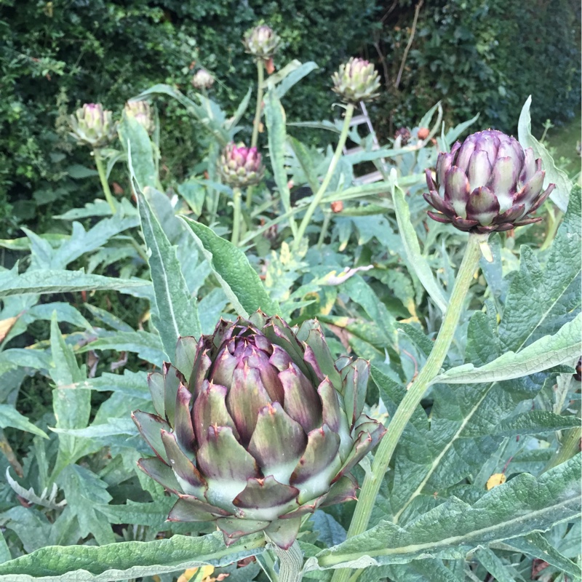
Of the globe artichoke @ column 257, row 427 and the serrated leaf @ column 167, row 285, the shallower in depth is the globe artichoke.
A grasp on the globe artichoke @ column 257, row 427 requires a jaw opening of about 11.7 cm.
